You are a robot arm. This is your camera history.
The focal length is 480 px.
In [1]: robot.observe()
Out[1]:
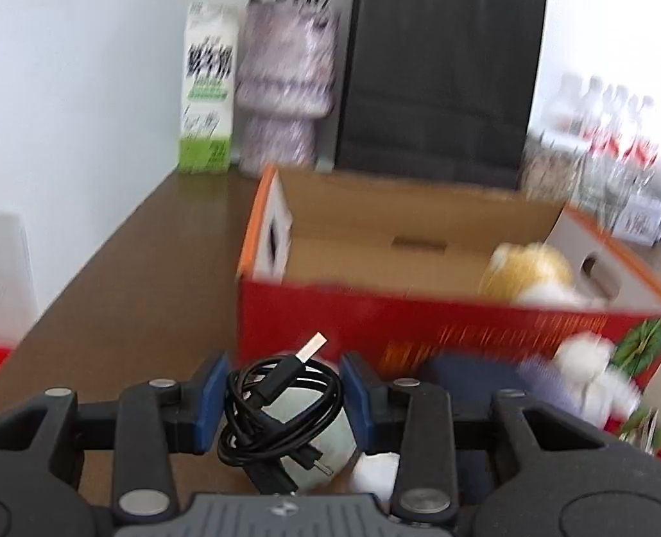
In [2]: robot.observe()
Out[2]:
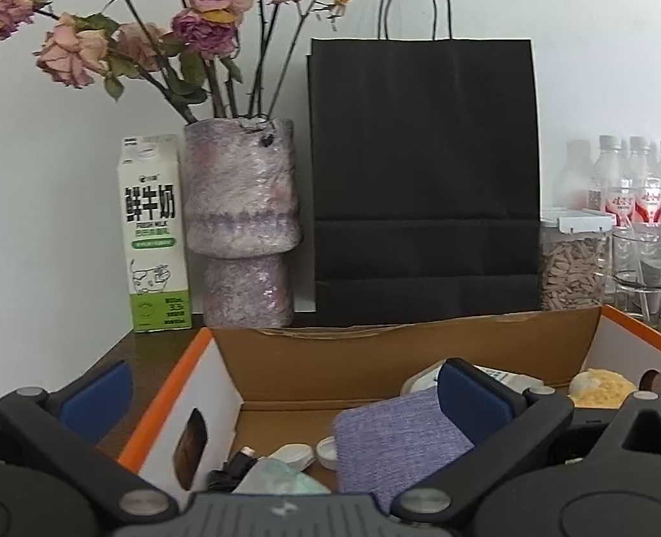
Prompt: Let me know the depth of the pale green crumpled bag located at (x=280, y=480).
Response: 193 mm

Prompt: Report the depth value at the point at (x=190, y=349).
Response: 306 mm

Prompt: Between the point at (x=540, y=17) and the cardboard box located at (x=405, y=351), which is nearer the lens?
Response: The cardboard box located at (x=405, y=351)

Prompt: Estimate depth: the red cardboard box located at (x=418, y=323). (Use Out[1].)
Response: 276 mm

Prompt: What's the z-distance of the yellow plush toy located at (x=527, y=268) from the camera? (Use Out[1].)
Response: 359 mm

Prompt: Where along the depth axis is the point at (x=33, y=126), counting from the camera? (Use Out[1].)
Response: 708 mm

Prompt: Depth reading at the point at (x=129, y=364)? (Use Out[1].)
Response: 285 mm

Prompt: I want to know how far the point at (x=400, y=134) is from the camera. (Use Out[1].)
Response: 621 mm

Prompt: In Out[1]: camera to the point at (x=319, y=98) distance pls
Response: 603 mm

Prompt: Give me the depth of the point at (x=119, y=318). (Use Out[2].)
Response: 655 mm

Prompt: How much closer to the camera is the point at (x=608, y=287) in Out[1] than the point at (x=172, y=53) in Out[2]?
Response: 73 mm

